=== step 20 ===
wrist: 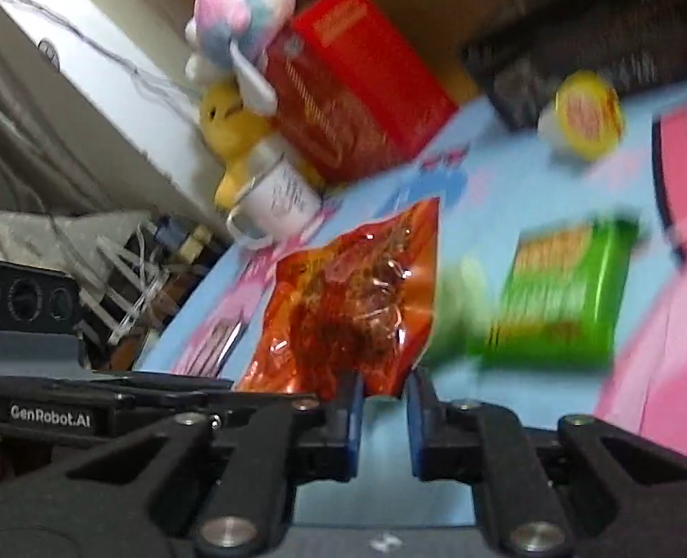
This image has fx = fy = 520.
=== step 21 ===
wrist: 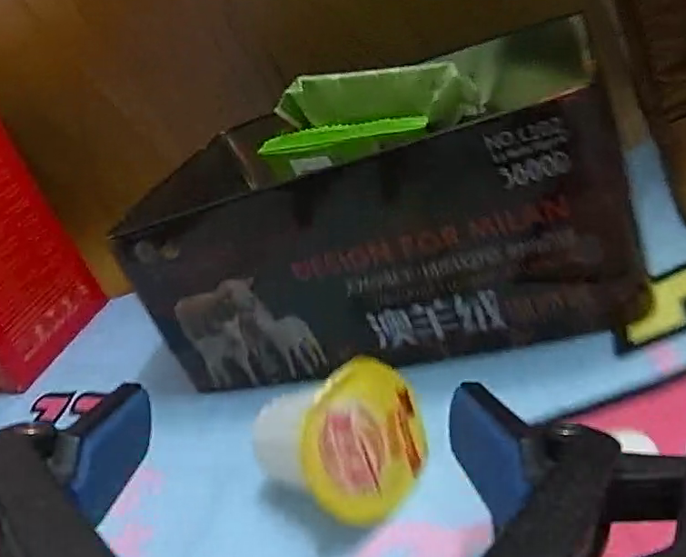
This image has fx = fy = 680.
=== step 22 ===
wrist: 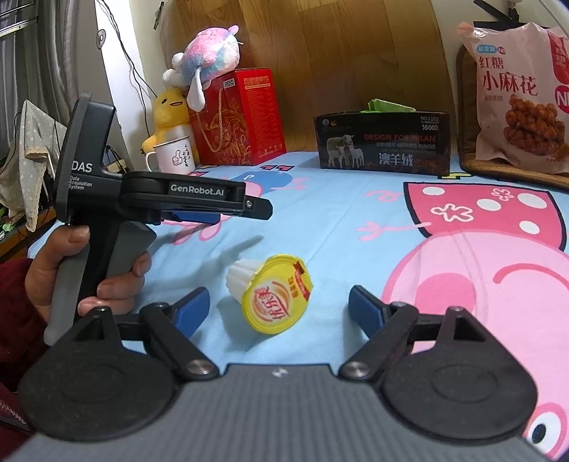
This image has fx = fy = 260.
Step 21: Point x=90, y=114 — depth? Around 41cm.
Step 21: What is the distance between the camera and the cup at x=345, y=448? Around 19cm.
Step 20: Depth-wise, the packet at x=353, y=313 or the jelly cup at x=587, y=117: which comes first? The packet.
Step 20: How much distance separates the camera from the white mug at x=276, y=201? Around 64cm.
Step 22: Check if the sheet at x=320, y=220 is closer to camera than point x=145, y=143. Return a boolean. True
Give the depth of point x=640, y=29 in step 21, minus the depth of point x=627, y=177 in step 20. 6cm.
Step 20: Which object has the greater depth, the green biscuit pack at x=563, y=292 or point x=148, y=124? Point x=148, y=124.
